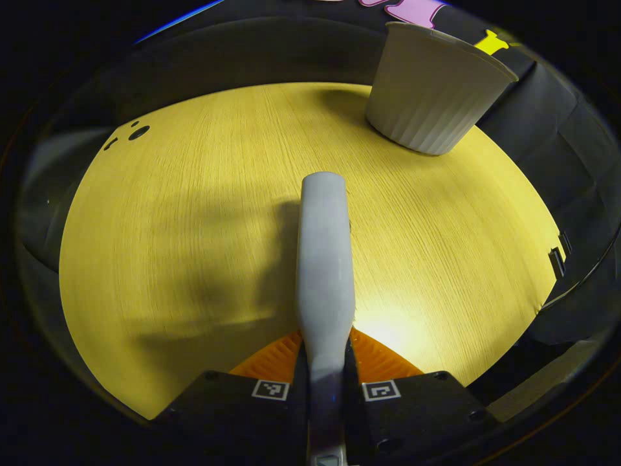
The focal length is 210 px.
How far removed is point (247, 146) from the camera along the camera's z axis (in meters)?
0.240

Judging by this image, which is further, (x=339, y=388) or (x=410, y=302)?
(x=410, y=302)

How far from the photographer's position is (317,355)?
0.316ft

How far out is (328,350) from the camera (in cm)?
9.7

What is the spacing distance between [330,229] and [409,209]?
0.463ft

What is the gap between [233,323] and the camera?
0.150m

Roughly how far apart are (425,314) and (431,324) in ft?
0.049

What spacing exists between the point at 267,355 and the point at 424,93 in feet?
1.137

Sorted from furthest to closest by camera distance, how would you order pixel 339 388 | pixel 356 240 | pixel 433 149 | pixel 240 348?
pixel 433 149
pixel 356 240
pixel 240 348
pixel 339 388

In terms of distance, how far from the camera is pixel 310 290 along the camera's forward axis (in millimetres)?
113

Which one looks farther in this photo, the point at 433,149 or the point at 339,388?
the point at 433,149

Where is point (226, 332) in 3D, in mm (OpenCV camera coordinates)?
(-73, 94, 145)

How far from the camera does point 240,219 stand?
0.195 metres

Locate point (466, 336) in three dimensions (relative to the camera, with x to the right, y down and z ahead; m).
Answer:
(0.172, 0.132, 0.155)

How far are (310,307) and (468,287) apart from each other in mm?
199

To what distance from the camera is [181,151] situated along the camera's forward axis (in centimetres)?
22.9

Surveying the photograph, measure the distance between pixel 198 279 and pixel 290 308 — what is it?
0.287 ft

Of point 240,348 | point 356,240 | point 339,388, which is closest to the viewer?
point 339,388

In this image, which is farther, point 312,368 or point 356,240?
point 356,240

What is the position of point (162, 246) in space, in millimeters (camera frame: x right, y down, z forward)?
(-153, 14, 172)

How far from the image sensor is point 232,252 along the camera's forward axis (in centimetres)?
17.9

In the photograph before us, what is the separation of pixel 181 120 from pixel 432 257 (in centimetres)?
45.7

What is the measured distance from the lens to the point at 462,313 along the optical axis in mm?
168
